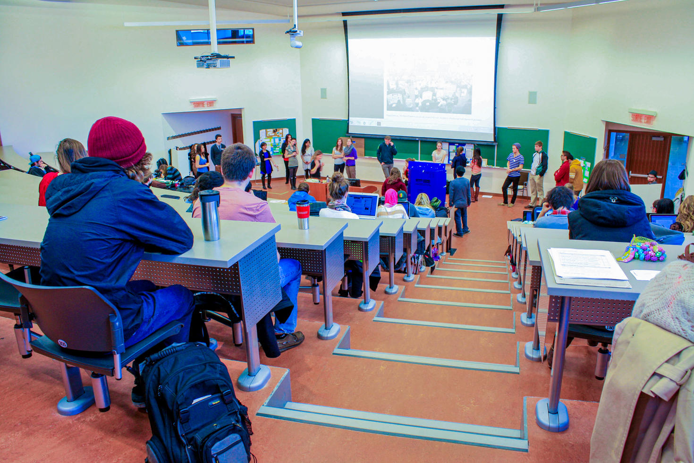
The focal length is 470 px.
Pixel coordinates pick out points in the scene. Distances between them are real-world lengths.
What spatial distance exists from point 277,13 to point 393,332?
11.2 meters

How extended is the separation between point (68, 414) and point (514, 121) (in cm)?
1132

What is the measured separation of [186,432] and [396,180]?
22.4ft

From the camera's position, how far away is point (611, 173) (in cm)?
278

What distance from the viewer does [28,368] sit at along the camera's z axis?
2592 millimetres

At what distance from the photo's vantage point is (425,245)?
6402mm

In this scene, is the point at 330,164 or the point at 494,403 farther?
the point at 330,164

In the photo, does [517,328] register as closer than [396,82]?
Yes

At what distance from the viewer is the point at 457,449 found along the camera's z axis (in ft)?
6.38

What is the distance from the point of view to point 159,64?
1105cm

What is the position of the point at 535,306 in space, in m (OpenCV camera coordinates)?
(1.56, 0.62, 3.89)

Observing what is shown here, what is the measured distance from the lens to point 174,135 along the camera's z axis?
12.0 m

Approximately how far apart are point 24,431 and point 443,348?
2.52 m

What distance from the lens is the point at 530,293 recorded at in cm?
369

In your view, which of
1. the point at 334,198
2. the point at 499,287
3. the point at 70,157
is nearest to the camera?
the point at 70,157

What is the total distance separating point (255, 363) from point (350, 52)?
1176cm

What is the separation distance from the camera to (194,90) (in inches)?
463

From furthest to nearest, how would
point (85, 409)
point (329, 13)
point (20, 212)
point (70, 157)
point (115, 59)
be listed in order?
point (329, 13)
point (115, 59)
point (70, 157)
point (20, 212)
point (85, 409)

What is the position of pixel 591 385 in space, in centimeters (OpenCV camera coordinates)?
(131, 82, 252)

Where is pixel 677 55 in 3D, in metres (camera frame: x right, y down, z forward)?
(5.10, -2.72, 7.29)

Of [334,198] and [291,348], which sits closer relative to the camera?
[291,348]

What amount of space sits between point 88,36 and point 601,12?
10468 millimetres

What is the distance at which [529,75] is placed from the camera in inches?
438
